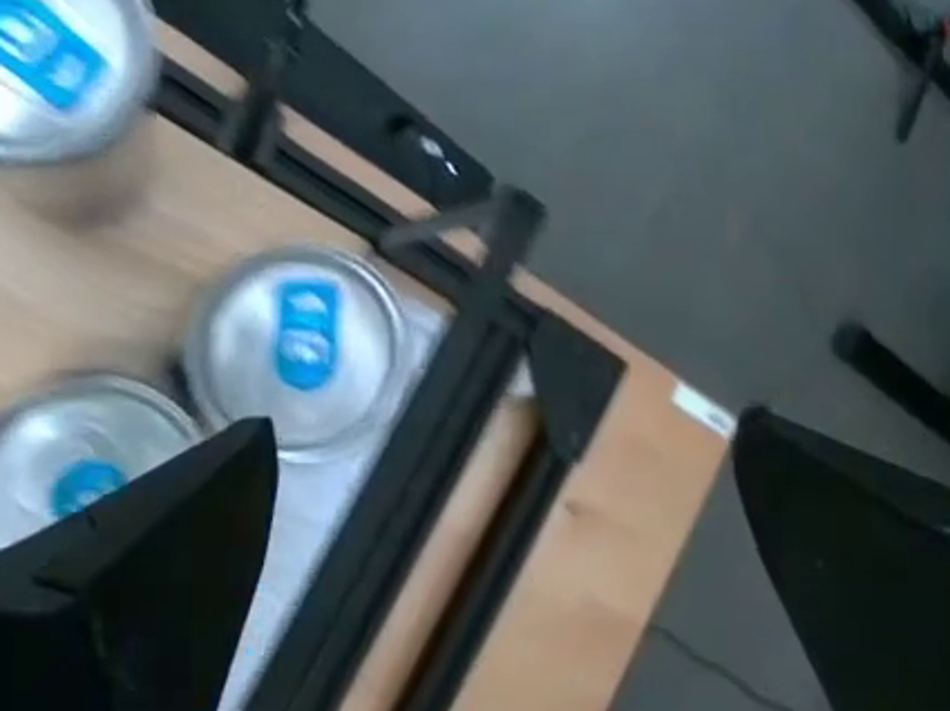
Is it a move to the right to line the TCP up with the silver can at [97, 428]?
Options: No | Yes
No
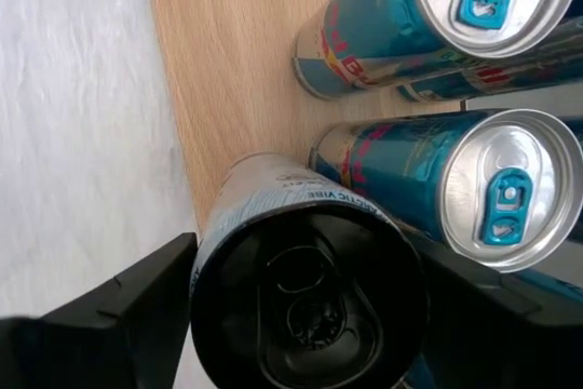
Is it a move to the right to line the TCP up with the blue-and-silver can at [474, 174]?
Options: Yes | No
Yes
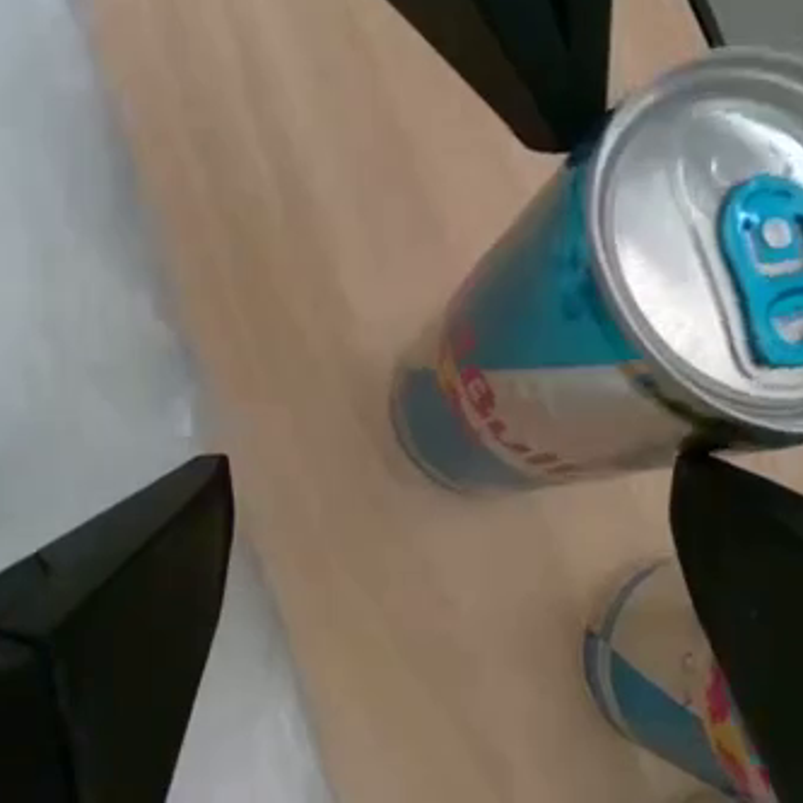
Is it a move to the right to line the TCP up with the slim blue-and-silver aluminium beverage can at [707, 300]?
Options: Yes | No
Yes
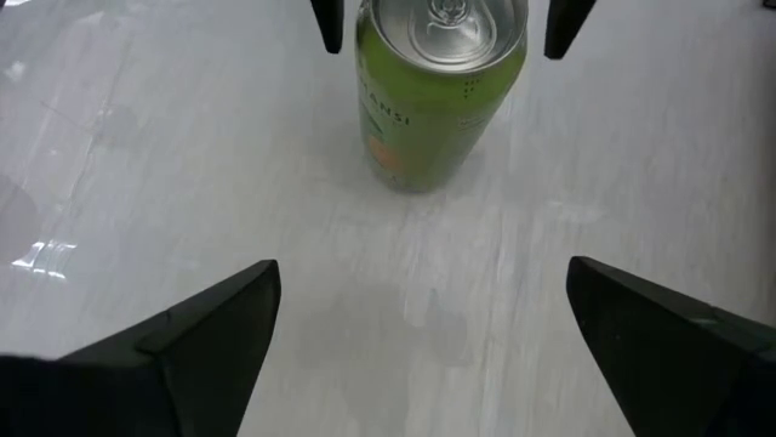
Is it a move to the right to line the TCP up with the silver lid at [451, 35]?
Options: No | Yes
Yes
